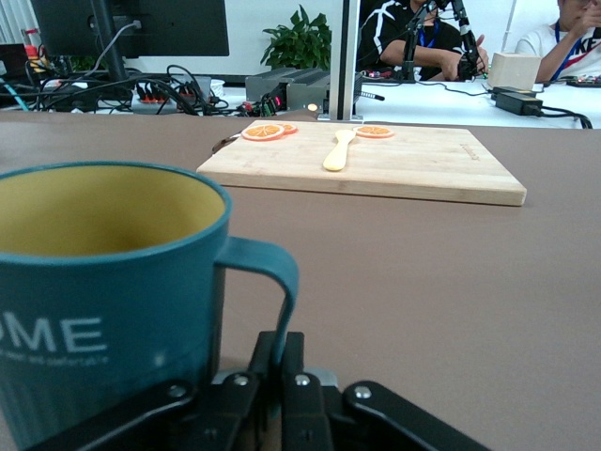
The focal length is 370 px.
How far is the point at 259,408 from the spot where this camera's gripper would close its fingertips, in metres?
0.04

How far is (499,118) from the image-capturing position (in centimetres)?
73.0

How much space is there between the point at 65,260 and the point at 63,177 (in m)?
0.07

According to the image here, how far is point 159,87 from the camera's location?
2.365ft

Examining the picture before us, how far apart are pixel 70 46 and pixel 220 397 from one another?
3.616 feet

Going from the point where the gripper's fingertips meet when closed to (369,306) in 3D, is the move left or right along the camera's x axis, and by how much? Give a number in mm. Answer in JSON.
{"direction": "right", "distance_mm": 51}

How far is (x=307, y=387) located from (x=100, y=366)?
0.197ft

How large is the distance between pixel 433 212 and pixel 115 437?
0.996 feet

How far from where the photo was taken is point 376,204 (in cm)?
35.1

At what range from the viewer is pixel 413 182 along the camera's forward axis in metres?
0.35

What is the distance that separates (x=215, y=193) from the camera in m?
0.12

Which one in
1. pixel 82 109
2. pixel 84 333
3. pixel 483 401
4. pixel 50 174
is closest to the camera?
pixel 84 333

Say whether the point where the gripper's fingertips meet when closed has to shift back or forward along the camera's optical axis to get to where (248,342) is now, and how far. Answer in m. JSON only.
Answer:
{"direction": "forward", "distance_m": 0.031}

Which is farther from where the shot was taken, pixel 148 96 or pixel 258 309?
pixel 148 96

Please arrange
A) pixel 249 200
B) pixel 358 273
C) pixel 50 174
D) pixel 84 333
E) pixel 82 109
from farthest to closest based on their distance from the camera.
1. pixel 82 109
2. pixel 249 200
3. pixel 358 273
4. pixel 50 174
5. pixel 84 333

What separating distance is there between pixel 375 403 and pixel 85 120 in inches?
28.88

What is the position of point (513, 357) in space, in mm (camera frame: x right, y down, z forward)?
(109, 66, 187)

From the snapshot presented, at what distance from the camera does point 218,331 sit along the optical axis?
0.415ft

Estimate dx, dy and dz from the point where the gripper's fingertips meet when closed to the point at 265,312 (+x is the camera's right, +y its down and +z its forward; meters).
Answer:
(-0.012, -0.013, 0.052)

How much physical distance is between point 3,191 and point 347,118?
568 mm

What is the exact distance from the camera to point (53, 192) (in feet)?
0.43

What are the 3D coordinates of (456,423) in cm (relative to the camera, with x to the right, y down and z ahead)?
(6.6, 8.4, 15.6)

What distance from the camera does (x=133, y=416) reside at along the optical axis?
98 mm

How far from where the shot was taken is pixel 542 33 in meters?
1.60

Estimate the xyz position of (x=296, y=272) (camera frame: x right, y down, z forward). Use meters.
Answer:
(-0.002, 0.014, 0.119)

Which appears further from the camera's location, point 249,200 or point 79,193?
point 249,200

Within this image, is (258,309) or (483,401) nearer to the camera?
(483,401)
